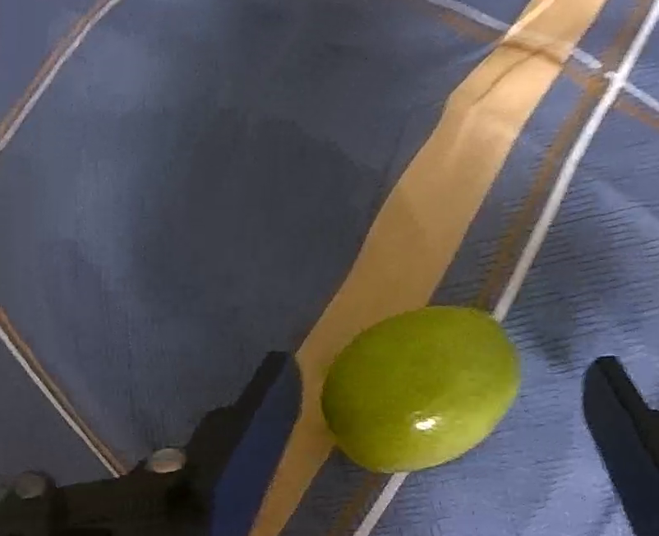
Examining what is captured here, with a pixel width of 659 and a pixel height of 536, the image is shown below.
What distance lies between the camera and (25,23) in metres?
0.23

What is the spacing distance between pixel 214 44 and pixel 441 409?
159mm

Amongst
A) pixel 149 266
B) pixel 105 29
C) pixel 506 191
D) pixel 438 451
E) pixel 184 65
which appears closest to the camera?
pixel 438 451

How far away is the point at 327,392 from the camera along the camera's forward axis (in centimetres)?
11.7

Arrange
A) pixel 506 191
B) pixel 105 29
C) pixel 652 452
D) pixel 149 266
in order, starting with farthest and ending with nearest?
pixel 105 29, pixel 149 266, pixel 506 191, pixel 652 452

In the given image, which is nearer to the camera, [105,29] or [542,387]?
[542,387]

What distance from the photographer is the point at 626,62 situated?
144mm

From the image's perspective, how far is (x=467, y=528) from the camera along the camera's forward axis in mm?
121

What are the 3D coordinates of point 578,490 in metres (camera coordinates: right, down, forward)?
(0.064, 0.063, 0.116)

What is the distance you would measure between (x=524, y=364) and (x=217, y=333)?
3.55 inches

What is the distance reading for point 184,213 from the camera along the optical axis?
16.5cm

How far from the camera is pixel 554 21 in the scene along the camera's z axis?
15.4 cm

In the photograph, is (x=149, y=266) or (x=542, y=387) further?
(x=149, y=266)

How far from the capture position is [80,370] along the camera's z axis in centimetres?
16.0

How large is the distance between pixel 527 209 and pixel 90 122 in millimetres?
173

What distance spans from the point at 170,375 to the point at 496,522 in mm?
105

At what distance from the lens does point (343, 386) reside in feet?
0.37

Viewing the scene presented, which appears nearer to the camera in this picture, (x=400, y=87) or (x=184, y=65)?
(x=400, y=87)

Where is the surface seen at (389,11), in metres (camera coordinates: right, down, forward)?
(0.019, -0.095, 0.170)

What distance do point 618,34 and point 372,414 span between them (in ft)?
0.51

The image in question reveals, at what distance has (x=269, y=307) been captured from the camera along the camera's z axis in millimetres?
150

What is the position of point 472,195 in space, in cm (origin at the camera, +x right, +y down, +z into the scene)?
(4.2, -2.1, 14.4)

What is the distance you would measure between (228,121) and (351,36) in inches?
2.12
